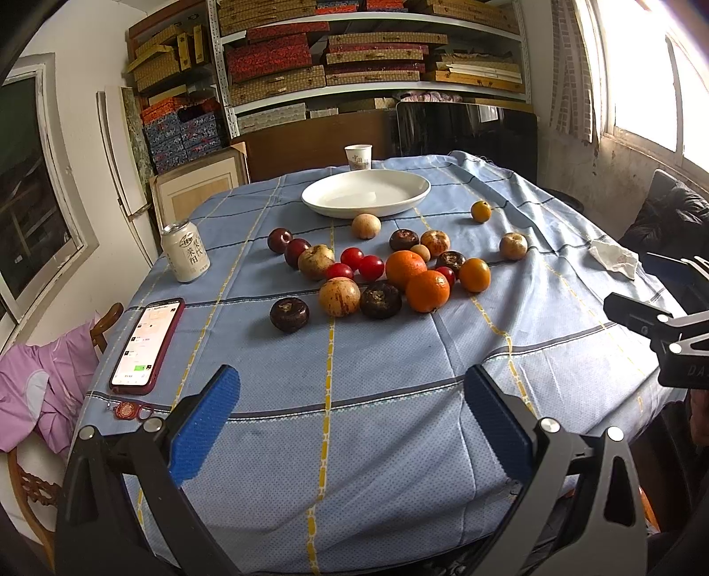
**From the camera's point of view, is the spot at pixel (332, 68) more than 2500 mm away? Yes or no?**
no

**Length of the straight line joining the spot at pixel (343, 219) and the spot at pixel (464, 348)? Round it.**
33 cm

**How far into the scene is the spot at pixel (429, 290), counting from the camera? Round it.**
25 cm

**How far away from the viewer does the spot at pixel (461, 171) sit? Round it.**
64 cm

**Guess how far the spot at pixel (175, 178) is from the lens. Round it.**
126 cm

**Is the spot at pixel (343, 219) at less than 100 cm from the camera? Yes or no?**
yes

